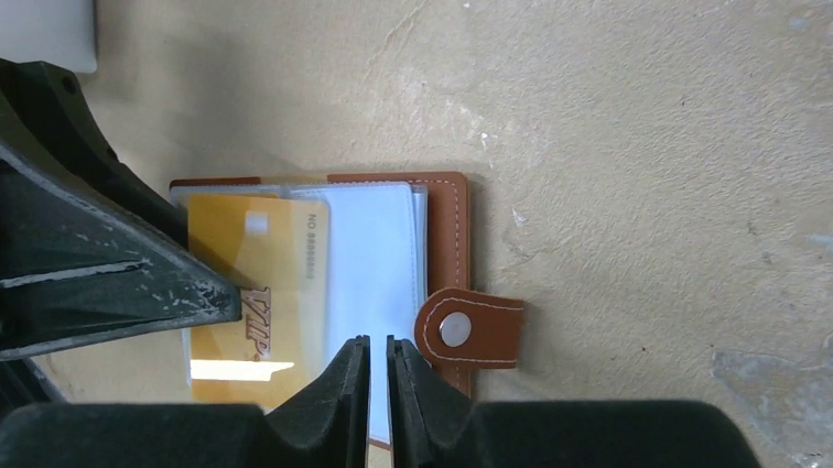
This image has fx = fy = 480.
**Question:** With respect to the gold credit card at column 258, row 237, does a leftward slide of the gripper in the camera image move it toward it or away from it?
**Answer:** toward it

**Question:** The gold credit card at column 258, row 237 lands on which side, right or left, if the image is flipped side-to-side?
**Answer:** right

